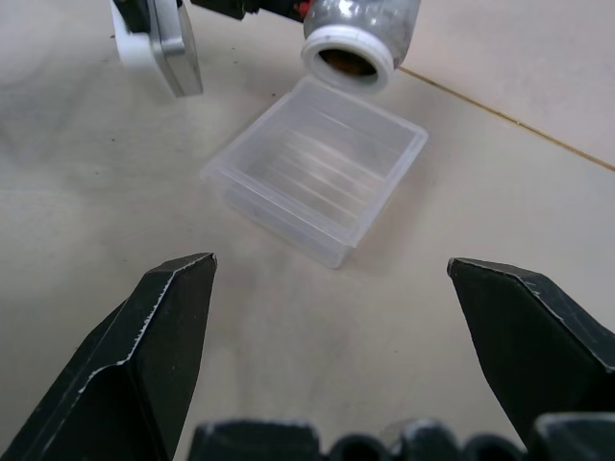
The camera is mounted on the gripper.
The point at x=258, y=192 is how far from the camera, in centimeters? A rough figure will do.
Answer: 23
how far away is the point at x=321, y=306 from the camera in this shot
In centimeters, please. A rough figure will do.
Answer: 21
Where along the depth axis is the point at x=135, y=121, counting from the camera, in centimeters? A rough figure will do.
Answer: 27
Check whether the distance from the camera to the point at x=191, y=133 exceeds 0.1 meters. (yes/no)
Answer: yes
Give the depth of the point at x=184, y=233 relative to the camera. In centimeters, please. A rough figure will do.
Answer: 23
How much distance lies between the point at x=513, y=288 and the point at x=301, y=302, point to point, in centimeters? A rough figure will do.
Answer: 14
